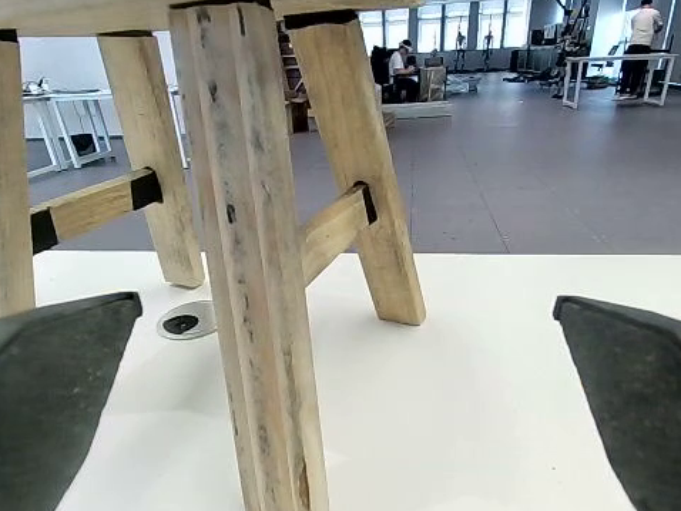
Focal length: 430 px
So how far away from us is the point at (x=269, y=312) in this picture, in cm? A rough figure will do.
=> 15 centimeters
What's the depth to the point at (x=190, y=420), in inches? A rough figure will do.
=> 10 inches
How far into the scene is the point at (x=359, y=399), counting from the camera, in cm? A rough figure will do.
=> 25 centimeters
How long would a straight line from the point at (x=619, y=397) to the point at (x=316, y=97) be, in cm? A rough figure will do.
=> 23 centimeters
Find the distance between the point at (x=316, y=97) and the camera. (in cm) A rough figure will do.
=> 27 centimeters
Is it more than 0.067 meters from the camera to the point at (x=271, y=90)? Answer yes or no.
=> yes
